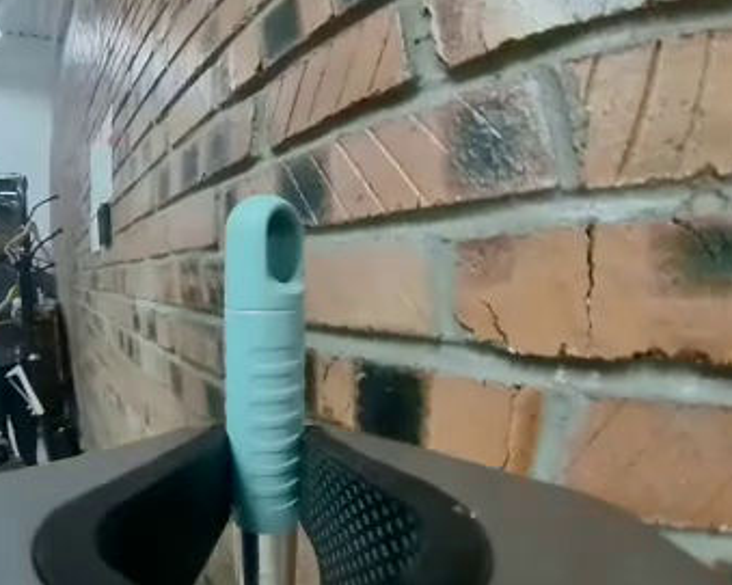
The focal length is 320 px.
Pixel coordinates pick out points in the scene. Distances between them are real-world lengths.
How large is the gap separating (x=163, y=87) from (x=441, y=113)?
1.255 feet

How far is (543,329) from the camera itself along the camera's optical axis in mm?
129

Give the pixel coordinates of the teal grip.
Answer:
(262, 352)

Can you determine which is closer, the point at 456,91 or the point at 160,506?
the point at 160,506

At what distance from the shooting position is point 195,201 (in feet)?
0.923

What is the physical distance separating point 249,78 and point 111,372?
2.623 ft

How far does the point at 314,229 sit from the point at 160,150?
292 mm

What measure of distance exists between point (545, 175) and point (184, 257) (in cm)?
32.2

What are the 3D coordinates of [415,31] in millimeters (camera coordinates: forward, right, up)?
(137, 32, 126)

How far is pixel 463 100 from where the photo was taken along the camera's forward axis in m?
0.133

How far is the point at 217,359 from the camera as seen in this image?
0.926ft

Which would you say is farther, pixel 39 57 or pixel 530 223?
pixel 39 57

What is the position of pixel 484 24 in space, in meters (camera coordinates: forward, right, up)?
(0.120, 0.059, 0.112)

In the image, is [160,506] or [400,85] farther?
[400,85]

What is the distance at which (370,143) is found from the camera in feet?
0.535

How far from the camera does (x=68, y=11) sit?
247.8 centimetres

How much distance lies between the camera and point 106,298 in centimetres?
60.2

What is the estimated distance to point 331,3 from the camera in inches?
6.27
